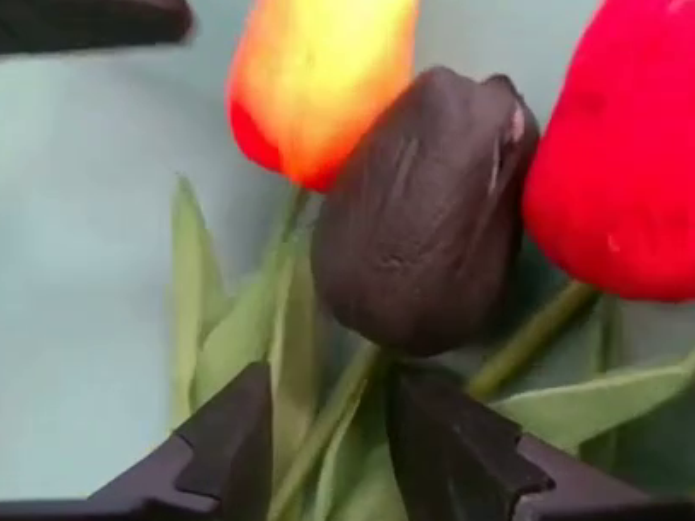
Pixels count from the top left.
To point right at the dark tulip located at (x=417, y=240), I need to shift 0.8 centimeters right and 3.4 centimeters up.
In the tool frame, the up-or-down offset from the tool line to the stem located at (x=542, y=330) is 1.7 centimeters up.
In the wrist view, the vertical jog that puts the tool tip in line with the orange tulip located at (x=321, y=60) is 5.9 centimeters up.
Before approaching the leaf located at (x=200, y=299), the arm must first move 3.4 centimeters left and 0.3 centimeters up.
